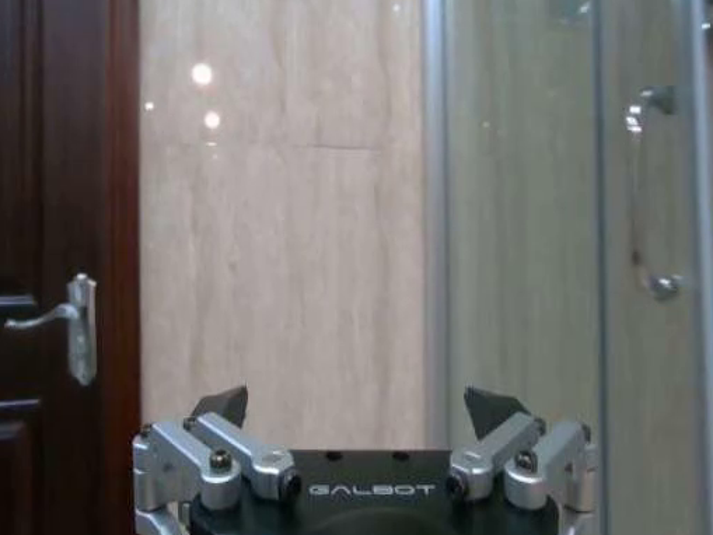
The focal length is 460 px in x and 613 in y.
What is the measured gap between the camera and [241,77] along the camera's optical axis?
792mm

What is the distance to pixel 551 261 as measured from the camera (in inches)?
24.37

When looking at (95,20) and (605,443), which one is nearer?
(605,443)

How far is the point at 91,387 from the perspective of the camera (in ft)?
2.66

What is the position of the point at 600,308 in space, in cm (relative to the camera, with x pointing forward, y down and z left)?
(52.0, 3.4, -26.7)

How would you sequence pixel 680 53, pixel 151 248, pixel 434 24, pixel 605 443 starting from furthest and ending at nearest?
pixel 434 24 → pixel 151 248 → pixel 605 443 → pixel 680 53

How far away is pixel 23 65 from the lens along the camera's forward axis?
779 mm

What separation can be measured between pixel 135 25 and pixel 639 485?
83.7 cm

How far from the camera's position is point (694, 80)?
0.46 metres

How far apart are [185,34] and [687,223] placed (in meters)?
0.74

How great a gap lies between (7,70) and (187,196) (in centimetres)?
37.1

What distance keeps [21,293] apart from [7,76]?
0.29 meters

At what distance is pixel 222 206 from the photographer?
782mm

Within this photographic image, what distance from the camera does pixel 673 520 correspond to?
469 millimetres

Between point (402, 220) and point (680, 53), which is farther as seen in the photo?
point (402, 220)

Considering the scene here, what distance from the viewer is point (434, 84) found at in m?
0.87

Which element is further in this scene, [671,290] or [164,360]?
[164,360]

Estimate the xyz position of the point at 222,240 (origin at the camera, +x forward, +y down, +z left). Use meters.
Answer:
(0.781, -0.036, 0.234)

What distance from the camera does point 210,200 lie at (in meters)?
0.78

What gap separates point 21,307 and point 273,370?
45.6cm

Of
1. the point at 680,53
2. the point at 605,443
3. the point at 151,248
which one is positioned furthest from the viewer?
the point at 151,248

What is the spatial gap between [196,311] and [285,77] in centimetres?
34.7

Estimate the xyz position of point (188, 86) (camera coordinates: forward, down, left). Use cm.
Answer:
(76.8, -23.4, 29.0)
